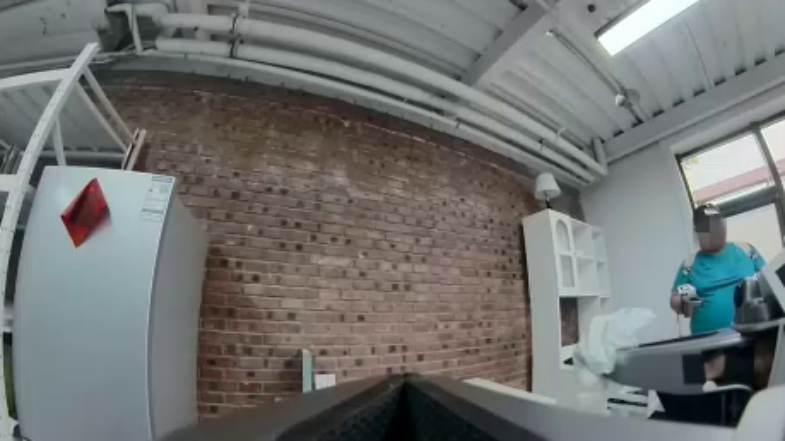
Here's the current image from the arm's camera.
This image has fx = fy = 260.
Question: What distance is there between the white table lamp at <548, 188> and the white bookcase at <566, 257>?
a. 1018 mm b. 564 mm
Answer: b

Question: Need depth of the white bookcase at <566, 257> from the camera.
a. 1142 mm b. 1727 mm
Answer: b

